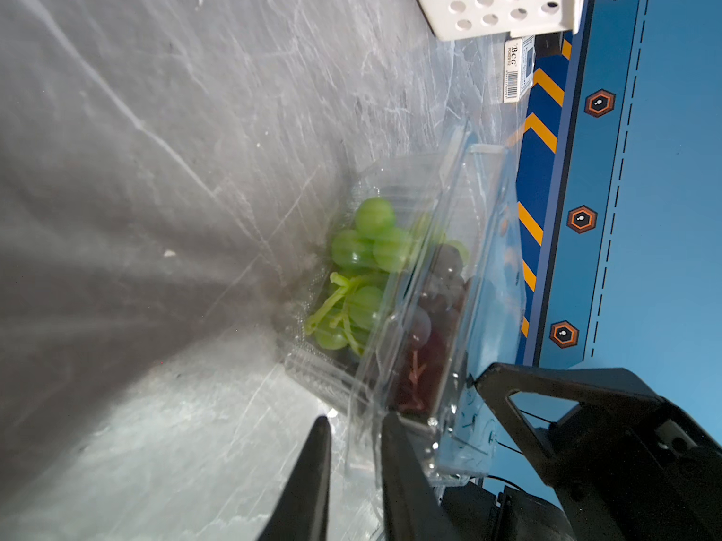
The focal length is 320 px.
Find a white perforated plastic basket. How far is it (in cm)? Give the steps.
Location: (470, 4)
Endpoints: (421, 7), (581, 7)
Apparent size = 581 − 421 = 160 px
True size ≈ 8.4 cm
Depth = focal length × true size ÷ apparent size = 320 × 8.4 ÷ 160 = 16.8 cm
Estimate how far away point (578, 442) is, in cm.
15.2
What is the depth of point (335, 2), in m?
0.137
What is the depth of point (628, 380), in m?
0.152
